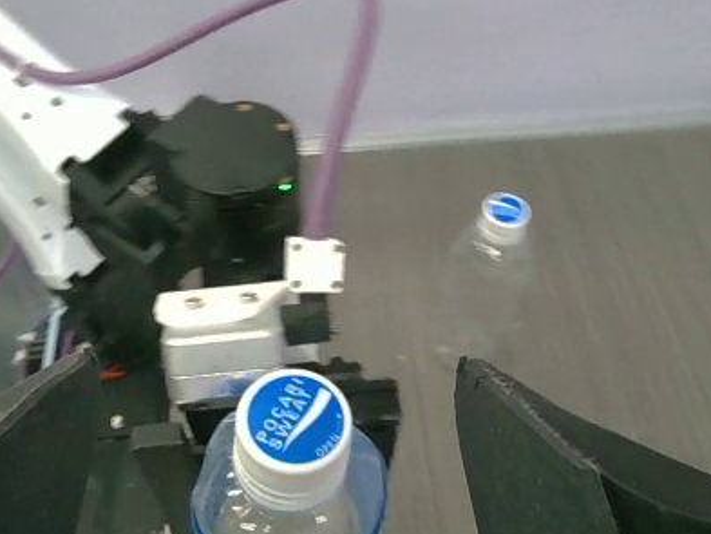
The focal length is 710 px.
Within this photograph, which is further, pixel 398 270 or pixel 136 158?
pixel 398 270

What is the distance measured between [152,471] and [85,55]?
619mm

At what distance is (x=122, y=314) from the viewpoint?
0.561m

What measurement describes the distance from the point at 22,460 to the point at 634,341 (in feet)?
2.194

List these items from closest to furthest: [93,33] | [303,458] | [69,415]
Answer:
1. [69,415]
2. [303,458]
3. [93,33]

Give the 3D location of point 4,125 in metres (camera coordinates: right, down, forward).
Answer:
(-0.192, -0.078, 0.372)

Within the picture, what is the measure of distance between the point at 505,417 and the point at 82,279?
1.575ft

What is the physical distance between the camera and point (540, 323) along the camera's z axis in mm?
699

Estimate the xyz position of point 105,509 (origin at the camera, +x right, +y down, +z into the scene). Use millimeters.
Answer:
(-212, 206, 579)

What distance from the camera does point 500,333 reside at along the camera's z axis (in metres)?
0.628

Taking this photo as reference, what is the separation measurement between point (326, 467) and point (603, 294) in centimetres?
60.1

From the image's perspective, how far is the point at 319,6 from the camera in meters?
0.751

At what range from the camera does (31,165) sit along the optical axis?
378 millimetres

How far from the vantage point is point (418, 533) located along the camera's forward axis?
1.911 ft

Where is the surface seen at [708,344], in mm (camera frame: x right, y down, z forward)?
(328, 73, 690)

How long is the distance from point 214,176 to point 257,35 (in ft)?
1.724

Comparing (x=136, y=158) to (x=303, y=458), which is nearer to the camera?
(x=303, y=458)

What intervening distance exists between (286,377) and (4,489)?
96 mm

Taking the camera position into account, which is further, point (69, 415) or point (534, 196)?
point (534, 196)

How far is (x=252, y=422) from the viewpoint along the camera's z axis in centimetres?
17.7

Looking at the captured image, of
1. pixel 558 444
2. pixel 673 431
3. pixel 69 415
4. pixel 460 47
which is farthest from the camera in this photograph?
pixel 460 47

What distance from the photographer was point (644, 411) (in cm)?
65.0

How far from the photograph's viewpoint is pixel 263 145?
0.305m
